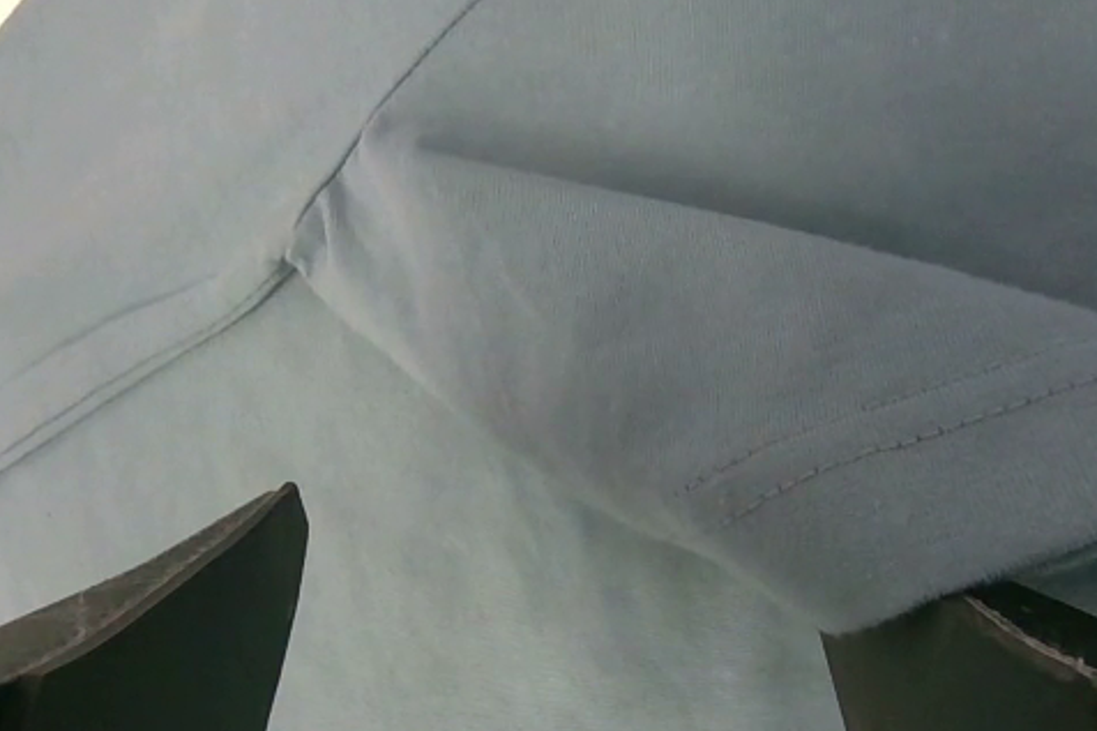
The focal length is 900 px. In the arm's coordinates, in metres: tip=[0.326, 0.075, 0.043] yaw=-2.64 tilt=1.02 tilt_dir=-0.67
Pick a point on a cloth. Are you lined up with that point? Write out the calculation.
Cloth: at (717, 250)
Where the gripper would land if lowered vertically: (592, 508)
Error right in the image: about 0.025 m
Error up in the image: about 0.043 m
Image right, in the arm's axes = (cos(yaw), sin(yaw)) = (cos(-2.64), sin(-2.64)) = (-0.877, -0.481)
Image up, in the arm's axes = (-sin(yaw), cos(yaw)) = (0.481, -0.877)
Move = error right * image right + error up * image up = 0.025 * (-0.877, -0.481) + 0.043 * (0.481, -0.877) = (-0.001, -0.050) m
Target = tip + move = (0.326, 0.075) + (-0.001, -0.050) = (0.325, 0.025) m
Distance to move = sqrt((-0.001)^2 + (-0.050)^2) = 0.050 m
Lined up (within 0.02 m)? 0.050 >= 0.02, so no
